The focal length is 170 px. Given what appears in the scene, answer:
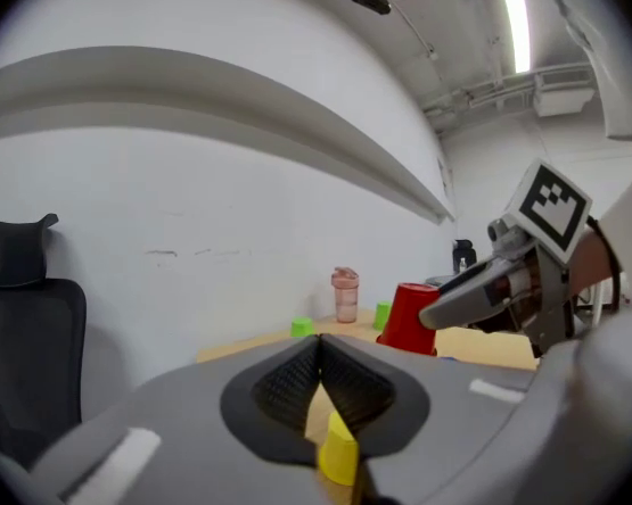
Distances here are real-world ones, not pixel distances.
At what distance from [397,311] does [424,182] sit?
138.9 cm

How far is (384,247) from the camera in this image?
0.973 meters

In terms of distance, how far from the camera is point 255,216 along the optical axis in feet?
1.644

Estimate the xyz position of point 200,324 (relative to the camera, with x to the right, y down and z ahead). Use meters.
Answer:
(-0.303, 0.192, 0.379)

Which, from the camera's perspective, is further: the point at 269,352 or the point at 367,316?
the point at 367,316

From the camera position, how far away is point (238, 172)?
46.9 cm

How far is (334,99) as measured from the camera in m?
0.534

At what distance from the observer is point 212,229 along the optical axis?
1.375ft

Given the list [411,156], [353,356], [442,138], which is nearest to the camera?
[353,356]

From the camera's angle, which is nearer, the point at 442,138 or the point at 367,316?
the point at 367,316

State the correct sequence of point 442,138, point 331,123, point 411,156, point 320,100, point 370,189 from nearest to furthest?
point 320,100 < point 331,123 < point 370,189 < point 411,156 < point 442,138

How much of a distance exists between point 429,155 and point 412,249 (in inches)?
45.92

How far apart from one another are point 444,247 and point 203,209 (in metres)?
2.682

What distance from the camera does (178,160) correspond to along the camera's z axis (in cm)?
35.7

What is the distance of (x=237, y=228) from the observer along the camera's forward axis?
46.5cm

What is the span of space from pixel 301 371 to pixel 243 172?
0.552 m

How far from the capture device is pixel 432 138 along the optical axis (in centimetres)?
187.9

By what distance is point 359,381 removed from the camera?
0.236 ft

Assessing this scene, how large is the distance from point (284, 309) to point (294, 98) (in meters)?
0.706

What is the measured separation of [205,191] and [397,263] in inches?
43.82

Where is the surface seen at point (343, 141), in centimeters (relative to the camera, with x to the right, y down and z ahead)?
(12.7, -50.8, 69.8)

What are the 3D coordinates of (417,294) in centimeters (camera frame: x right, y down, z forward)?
(10.2, 4.2, 15.6)

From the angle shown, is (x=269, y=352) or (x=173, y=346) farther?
(x=173, y=346)
